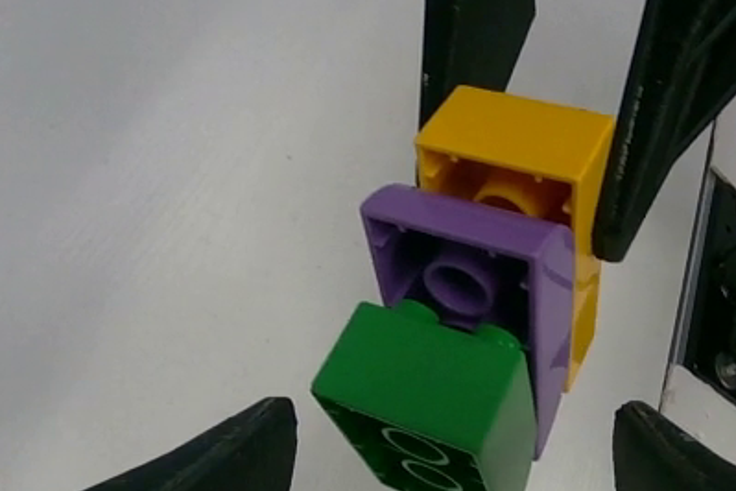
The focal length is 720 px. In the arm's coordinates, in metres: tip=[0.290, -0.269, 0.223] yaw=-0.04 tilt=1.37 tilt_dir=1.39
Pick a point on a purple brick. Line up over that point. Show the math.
Purple brick: at (469, 288)
Spot straight below the gripper: (449, 414)
Gap right in the image ≈ -0.015 m (measured in the arm's xy plane; from this camera angle, the point appears right of the landing spot)
Gap up in the image ≈ 0.010 m
Image right, in the arm's axes = (cos(yaw), sin(yaw)) = (cos(-0.04), sin(-0.04)) = (0.999, -0.040)
Image up, in the arm's axes = (-sin(yaw), cos(yaw)) = (0.040, 0.999)
Move = gap right * image right + gap up * image up = -0.015 * (0.999, -0.040) + 0.010 * (0.040, 0.999) = (-0.015, 0.011) m
Target = tip + move = (0.290, -0.269) + (-0.015, 0.011) = (0.275, -0.258) m
Length of the move = sqrt((-0.015)^2 + 0.011^2) = 0.019 m
Lined up before the move (within 0.02 m)? 0.019 < 0.02, so yes
